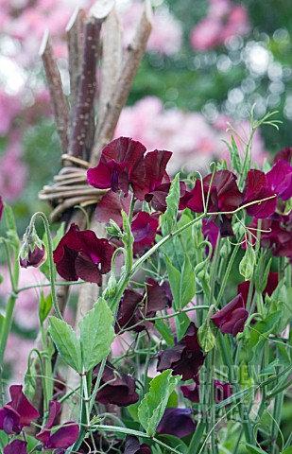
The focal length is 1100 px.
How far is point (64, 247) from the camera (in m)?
0.78
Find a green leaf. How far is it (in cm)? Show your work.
Position in the image: (96, 334)
Edge pixels: (90, 370), (102, 298)
Size in the image = sqrt((102 - 90)**2 + (370 - 298)**2) = 73 px
True size ~ 4.7 cm
Depth = focal length * true size / size in the image = 1100 * 4.7 / 73 = 70.8 cm
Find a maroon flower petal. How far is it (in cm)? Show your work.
Position in the image: (183, 356)
Edge pixels: (172, 374), (197, 328)
Size in the image = sqrt((197 - 172)**2 + (374 - 328)**2) = 52 px
True size ~ 3.8 cm
Depth = focal length * true size / size in the image = 1100 * 3.8 / 52 = 80.4 cm
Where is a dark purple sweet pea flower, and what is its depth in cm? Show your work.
Position in the image: (129, 167)
Edge pixels: (88, 170), (165, 166)
Size in the image = sqrt((165 - 88)**2 + (170 - 166)**2) = 77 px
True size ~ 5.4 cm
Depth = focal length * true size / size in the image = 1100 * 5.4 / 77 = 77.1 cm
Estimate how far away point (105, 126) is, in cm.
108.4
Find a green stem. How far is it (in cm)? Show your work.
Position in the image: (49, 256)
Edge pixels: (40, 211), (60, 319)
Size in the image = sqrt((60 - 40)**2 + (319 - 211)**2) = 110 px
True size ~ 7.4 cm
Depth = focal length * true size / size in the image = 1100 * 7.4 / 110 = 74.0 cm
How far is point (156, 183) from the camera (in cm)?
78.0
